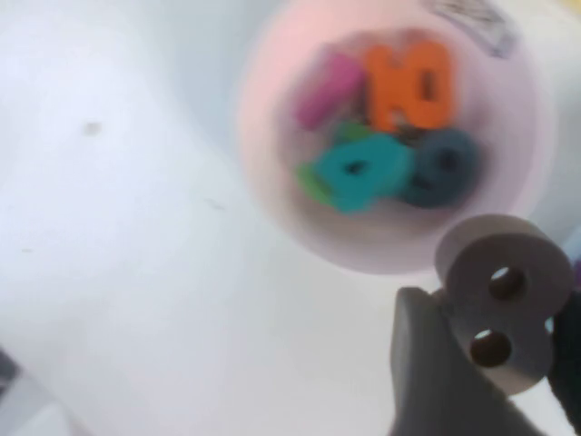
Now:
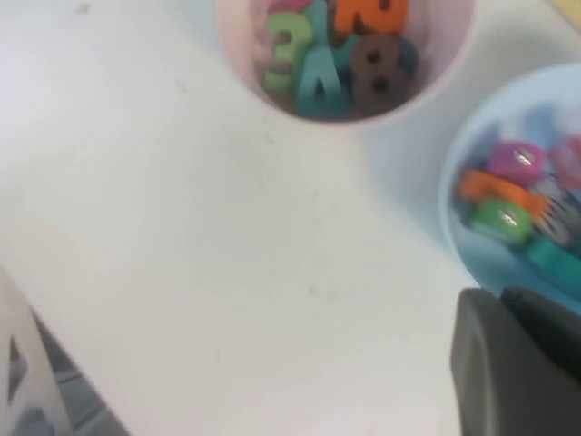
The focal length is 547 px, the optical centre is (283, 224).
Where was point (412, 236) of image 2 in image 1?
hidden
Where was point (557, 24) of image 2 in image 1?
out of view
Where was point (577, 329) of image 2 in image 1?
on the gripper
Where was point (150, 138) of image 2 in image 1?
[191, 267]
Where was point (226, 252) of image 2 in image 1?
[292, 381]
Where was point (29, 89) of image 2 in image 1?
[56, 228]
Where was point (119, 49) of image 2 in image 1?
[140, 174]
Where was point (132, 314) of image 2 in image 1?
out of view
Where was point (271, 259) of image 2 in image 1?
[342, 385]
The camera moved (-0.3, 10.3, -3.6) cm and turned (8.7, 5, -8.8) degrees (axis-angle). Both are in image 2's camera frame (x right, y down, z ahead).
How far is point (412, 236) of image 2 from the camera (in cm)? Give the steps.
In image 1: hidden, so can't triangulate
Depth ≈ 28.6 cm
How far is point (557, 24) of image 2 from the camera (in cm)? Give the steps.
In image 1: out of view, so can't triangulate
Depth ≈ 28.7 cm
